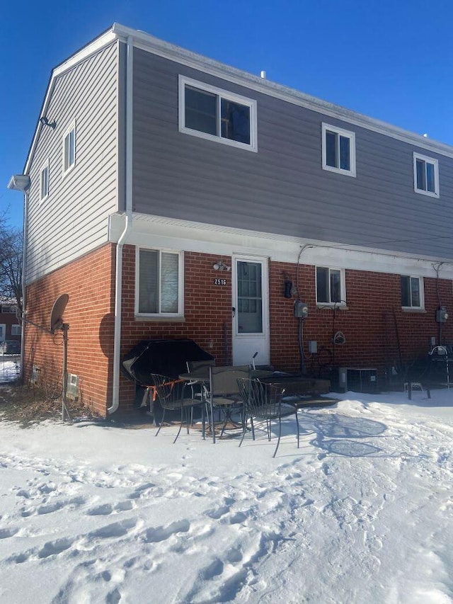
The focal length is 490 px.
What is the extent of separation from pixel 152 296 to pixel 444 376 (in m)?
6.65

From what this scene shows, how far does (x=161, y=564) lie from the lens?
2934 millimetres

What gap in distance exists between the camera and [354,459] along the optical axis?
16.6ft

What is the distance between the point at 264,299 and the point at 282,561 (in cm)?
672

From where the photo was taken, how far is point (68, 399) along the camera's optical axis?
9.63 metres

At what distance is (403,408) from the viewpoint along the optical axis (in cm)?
752

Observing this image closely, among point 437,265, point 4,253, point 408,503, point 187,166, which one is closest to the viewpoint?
point 408,503

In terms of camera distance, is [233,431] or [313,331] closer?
[233,431]

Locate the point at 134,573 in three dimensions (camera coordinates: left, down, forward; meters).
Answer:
(0.54, 1.58, 2.84)

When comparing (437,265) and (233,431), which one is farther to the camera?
(437,265)

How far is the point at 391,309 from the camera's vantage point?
38.1 ft

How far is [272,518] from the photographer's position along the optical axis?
11.9 ft

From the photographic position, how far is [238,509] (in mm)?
3760

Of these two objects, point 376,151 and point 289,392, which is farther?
point 376,151

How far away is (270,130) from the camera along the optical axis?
9.59 m

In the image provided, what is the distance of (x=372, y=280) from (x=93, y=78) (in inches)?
288

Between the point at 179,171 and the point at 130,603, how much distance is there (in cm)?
689

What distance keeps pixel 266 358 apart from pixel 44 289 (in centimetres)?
648

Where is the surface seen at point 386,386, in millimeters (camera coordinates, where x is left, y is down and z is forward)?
(-3476, 1850, 10594)

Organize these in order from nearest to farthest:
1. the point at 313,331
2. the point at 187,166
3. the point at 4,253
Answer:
the point at 187,166
the point at 313,331
the point at 4,253

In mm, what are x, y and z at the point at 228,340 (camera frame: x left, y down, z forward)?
(-46, 705, 8969)

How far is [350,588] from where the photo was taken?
2795 millimetres

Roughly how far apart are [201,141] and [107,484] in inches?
244
